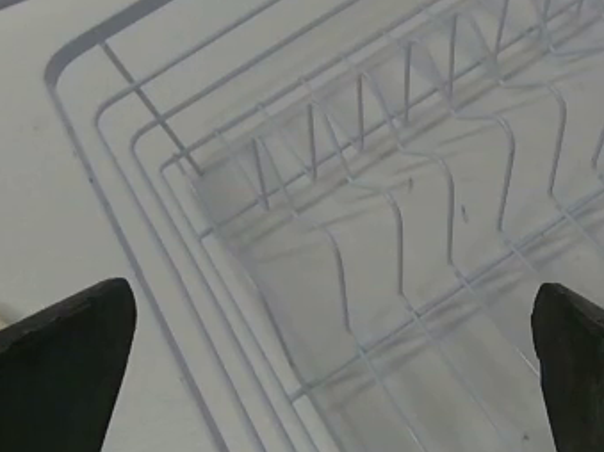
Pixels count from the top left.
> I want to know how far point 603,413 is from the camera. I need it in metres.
0.104 m
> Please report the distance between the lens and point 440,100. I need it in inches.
16.5 in
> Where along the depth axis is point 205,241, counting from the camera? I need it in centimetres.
41.8 cm
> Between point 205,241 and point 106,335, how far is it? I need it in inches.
11.0 in
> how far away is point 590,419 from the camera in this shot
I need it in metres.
0.109 m
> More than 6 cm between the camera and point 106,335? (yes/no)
yes
